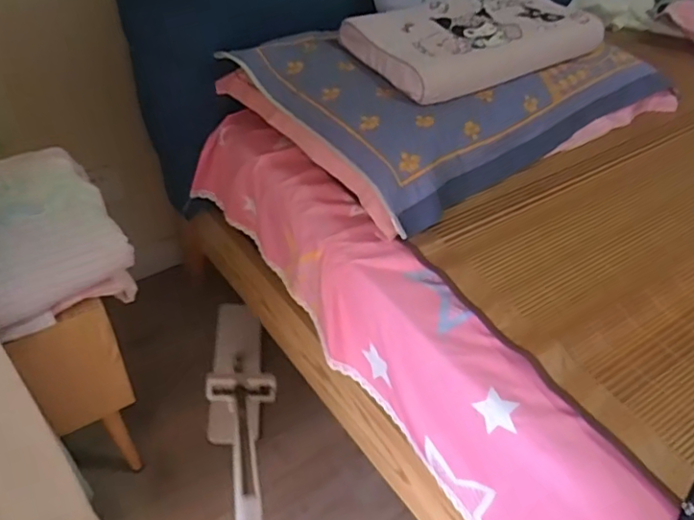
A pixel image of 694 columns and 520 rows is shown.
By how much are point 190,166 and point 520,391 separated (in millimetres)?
732

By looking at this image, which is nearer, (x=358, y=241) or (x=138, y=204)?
(x=358, y=241)

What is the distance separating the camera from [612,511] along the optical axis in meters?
0.600

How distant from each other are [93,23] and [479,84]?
0.730 metres

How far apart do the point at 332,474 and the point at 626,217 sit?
0.721m

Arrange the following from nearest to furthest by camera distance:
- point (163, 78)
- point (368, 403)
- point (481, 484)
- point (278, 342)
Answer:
point (481, 484)
point (368, 403)
point (163, 78)
point (278, 342)

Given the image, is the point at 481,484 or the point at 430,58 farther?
the point at 430,58

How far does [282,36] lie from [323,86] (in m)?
0.161

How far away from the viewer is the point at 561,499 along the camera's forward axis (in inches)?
25.23

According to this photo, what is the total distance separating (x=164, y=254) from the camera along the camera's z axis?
1372mm

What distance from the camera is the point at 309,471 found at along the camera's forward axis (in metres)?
1.191

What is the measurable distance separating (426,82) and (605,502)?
2.043 ft

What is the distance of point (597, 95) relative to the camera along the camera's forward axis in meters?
1.088

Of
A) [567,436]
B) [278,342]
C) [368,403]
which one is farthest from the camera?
[278,342]

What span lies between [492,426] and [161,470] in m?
0.746

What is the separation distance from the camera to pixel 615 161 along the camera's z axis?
1.094 metres

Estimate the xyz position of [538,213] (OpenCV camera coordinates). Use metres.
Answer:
(0.293, -0.071, 0.905)

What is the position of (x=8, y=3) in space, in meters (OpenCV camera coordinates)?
(-0.584, -0.444, 1.080)

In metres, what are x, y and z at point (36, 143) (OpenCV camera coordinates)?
(-0.595, -0.225, 1.201)

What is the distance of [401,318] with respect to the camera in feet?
2.563

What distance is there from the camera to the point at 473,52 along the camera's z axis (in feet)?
3.175

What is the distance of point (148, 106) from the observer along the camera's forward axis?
1083mm

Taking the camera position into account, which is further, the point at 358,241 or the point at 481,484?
the point at 358,241
